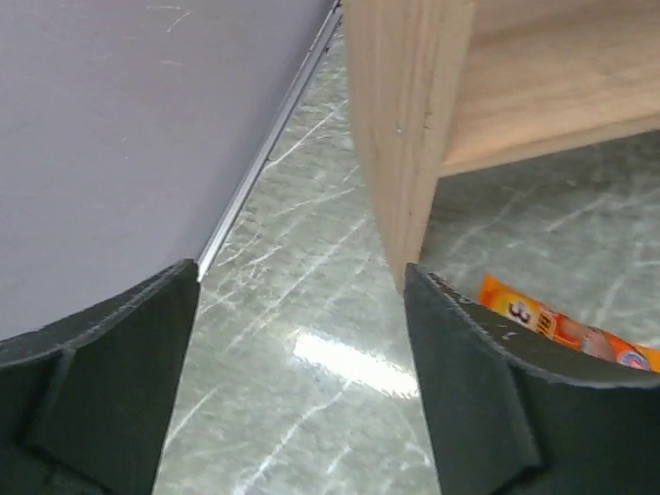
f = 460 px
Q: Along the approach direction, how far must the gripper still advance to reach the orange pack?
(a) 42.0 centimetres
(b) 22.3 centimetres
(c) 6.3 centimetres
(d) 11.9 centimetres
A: (d) 11.9 centimetres
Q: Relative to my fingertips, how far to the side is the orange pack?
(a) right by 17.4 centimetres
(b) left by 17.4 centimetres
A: (a) right by 17.4 centimetres
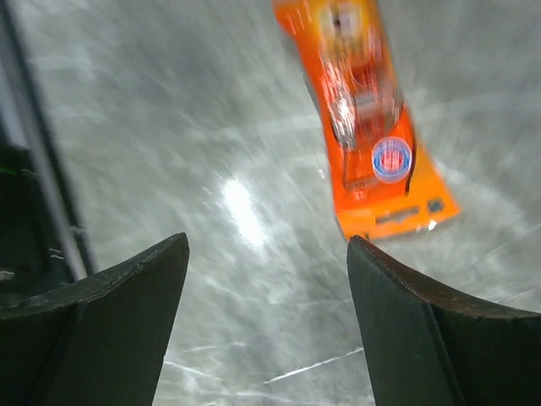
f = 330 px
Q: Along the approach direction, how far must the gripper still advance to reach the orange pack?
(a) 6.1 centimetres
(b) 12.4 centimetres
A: (a) 6.1 centimetres
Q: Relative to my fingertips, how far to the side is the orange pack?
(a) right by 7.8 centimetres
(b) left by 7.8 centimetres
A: (a) right by 7.8 centimetres
